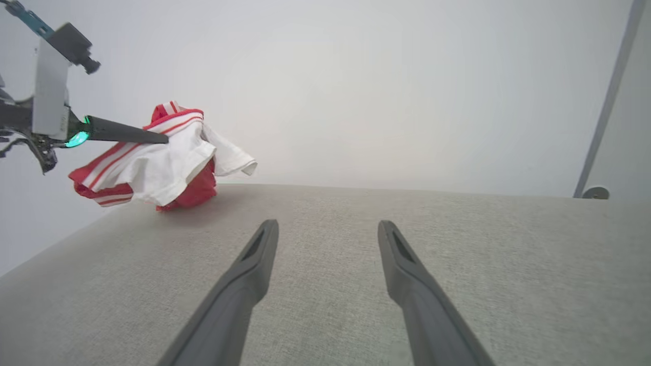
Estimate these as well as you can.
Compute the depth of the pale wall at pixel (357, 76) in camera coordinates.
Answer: 51.2 cm
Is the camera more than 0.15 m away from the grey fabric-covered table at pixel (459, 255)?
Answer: Yes
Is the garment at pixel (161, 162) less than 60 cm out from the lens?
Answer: Yes
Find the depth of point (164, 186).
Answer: 33.3 cm
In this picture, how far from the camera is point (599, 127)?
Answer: 40.8 cm
